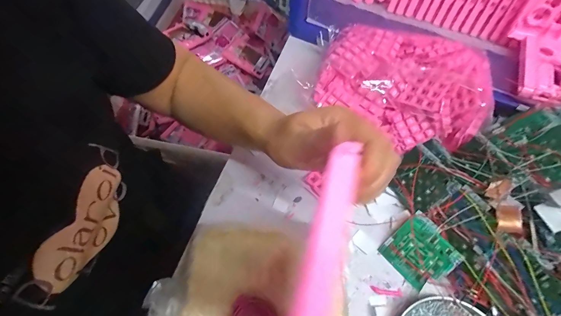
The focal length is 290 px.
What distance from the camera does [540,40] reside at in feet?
1.604

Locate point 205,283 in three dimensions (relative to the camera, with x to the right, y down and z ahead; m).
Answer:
(-0.082, 0.137, 0.312)

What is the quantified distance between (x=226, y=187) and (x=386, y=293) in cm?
24.5

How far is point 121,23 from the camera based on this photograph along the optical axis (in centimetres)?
32.5

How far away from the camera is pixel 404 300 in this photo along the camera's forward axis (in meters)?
0.344

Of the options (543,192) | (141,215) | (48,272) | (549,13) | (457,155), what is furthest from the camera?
(549,13)

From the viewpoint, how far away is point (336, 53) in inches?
16.63

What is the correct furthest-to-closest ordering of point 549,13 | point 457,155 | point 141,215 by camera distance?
point 549,13 → point 141,215 → point 457,155

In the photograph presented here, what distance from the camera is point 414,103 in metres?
0.378

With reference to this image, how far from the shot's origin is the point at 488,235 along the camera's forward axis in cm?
31.7

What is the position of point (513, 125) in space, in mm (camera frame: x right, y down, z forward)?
(296, -41, 364)

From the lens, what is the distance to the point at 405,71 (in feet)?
1.291

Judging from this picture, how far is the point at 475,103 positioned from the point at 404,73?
0.096m

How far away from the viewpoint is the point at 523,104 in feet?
1.499

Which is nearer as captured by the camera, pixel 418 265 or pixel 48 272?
pixel 48 272

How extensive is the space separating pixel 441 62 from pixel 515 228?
225mm

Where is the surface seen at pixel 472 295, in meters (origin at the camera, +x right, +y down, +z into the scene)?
(0.220, 0.158, 0.329)

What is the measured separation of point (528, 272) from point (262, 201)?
30.5 centimetres

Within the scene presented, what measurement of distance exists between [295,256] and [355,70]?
26.4cm

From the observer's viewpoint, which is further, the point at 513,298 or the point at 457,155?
the point at 457,155

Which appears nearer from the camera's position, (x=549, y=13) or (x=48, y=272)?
(x=48, y=272)

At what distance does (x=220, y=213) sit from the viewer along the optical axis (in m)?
0.383

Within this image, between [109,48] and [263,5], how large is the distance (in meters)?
0.995
